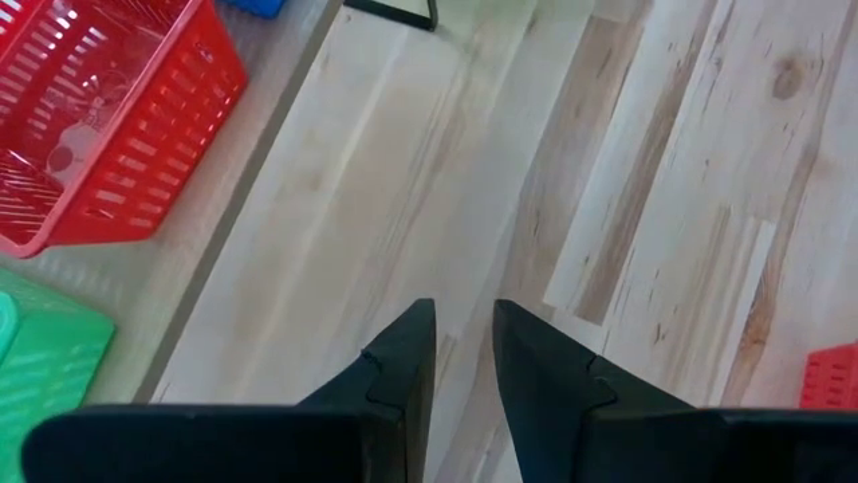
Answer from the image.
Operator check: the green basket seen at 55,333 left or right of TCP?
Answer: Left for the green basket seen at 55,333.
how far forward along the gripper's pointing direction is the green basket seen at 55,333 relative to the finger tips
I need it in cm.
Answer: Around 3.5 centimetres to go.
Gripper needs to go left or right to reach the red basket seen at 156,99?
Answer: Left, no doubt.
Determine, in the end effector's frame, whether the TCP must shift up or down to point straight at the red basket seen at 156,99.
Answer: Move up.
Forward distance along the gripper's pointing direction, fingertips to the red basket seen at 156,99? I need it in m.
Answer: The red basket seen at 156,99 is 0.063 metres ahead.
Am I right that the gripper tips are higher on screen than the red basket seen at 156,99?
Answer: No.
